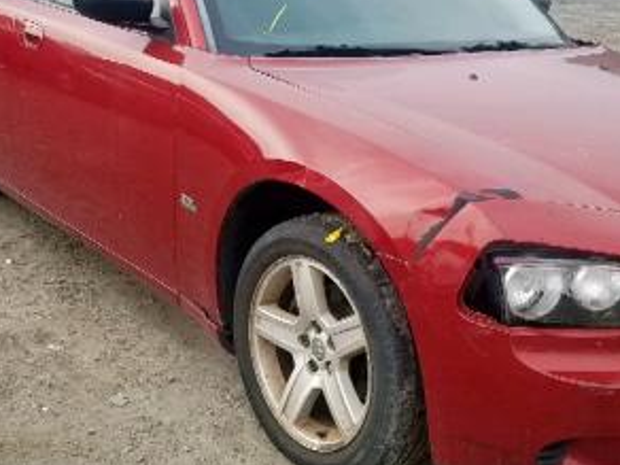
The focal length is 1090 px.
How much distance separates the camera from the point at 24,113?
422 cm

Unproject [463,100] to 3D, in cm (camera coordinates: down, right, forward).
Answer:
(-37, 44, 305)

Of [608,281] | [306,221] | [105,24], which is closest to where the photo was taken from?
[608,281]

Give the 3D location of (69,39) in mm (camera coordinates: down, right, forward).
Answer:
(-693, -862, 3894)

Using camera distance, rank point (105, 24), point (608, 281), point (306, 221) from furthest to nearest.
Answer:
point (105, 24)
point (306, 221)
point (608, 281)

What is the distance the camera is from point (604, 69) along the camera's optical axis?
12.1 ft

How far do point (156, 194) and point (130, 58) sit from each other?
47 cm

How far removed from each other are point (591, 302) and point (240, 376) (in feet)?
4.53

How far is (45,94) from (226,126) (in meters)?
1.19

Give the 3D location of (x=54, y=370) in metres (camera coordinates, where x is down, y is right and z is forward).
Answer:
(0.46, -0.86, 3.71)

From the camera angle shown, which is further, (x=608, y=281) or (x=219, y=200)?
(x=219, y=200)

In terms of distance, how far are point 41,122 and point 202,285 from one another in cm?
117

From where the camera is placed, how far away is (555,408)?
8.03 feet

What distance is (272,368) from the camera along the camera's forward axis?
10.4 feet

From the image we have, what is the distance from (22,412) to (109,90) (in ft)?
3.52

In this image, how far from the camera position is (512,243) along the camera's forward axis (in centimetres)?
244

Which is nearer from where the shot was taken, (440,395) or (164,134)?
(440,395)

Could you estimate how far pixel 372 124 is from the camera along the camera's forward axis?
282 centimetres

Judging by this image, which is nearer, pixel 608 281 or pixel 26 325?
pixel 608 281

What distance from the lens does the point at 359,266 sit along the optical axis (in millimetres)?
2728

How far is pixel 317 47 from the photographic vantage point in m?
3.42

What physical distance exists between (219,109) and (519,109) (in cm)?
86

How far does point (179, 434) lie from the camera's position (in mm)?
3332
